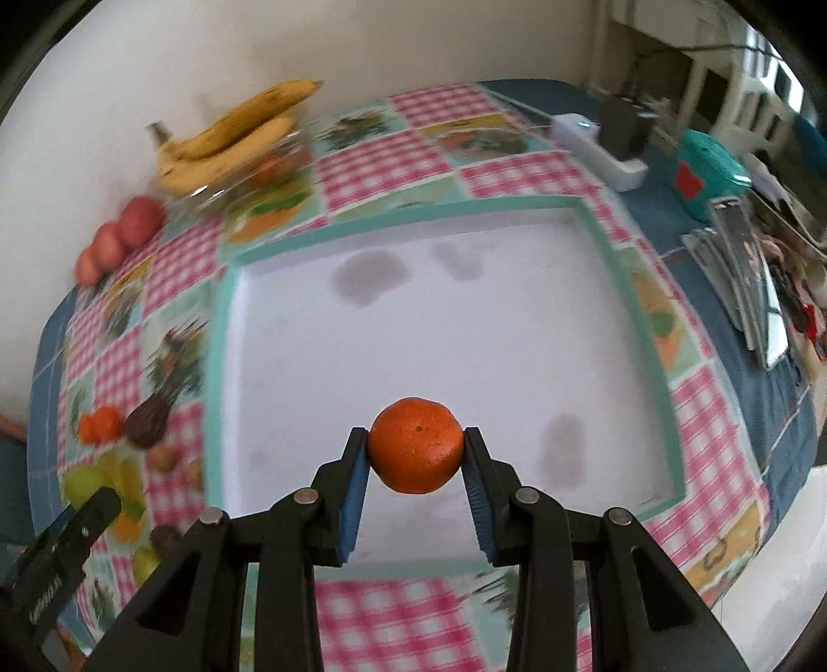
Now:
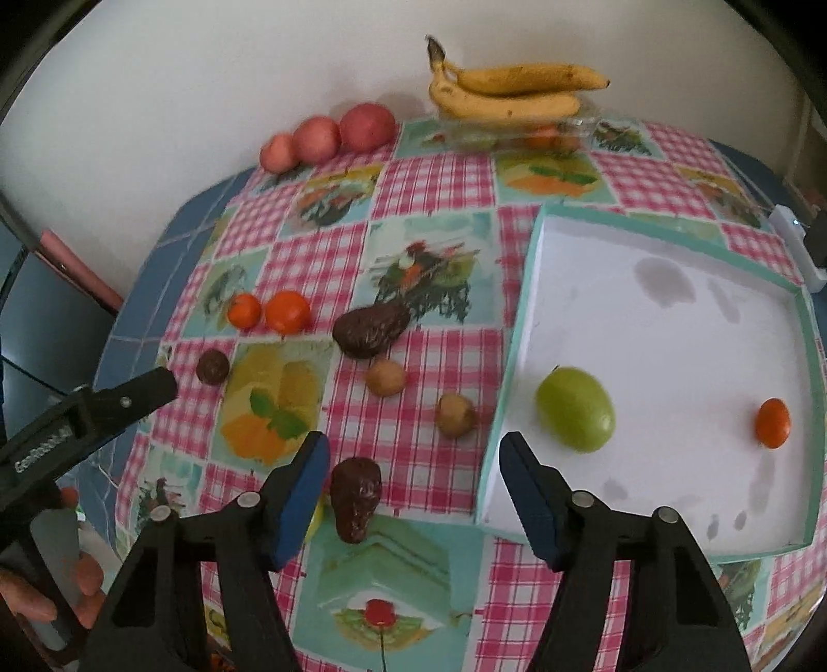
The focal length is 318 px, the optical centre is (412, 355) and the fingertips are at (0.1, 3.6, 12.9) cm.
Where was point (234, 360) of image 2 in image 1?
[97, 469]
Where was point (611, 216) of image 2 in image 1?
[305, 234]
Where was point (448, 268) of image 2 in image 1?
[189, 347]
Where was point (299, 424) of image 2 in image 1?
[139, 508]
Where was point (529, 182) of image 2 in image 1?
[247, 229]
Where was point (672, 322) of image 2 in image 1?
[377, 318]
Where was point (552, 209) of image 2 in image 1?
[240, 259]
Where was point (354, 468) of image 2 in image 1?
[166, 530]
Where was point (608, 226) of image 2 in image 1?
[295, 250]
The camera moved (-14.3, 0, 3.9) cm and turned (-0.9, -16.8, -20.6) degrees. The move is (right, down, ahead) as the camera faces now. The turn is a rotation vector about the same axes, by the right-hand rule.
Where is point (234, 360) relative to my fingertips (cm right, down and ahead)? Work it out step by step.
Match in image 1: (97, 469)
Lens distortion: too large to triangulate
Depth by eye: about 27.1 cm
Right of the camera: about -17.0 cm
Down from the camera: about 0.4 cm
Offset = (right, down, depth) - fingertips = (-17.0, 0.4, 27.1) - (0.1, 3.6, 12.9) = (-17.1, -3.2, 14.2) cm
Between the fingers? no
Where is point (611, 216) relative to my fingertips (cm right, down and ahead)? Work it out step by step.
Match in image 1: (305, 234)
Lens distortion: too large to triangulate
Depth by eye: about 19.5 cm
Right of the camera: about 15.6 cm
Down from the camera: about -10.9 cm
Offset = (right, down, depth) - fingertips = (15.6, -10.9, 19.5) - (0.1, 3.6, 12.9) = (15.5, -14.5, 6.6) cm
Between the fingers? no
